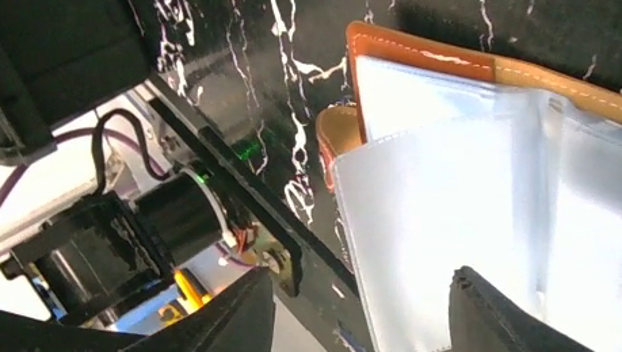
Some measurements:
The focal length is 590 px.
Is the spot at pixel <565, 236> nearer the camera than the spot at pixel <83, 10> is? (Y/N) Answer: Y
Does the spot at pixel <279, 164> appear deeper in the image than the spot at pixel <483, 314>? (Y/N) Answer: Y
distance from camera to the spot at pixel <155, 62>? Answer: Around 0.447m.
The spot at pixel <537, 228> is how far from the camera? Answer: Close to 0.175m.
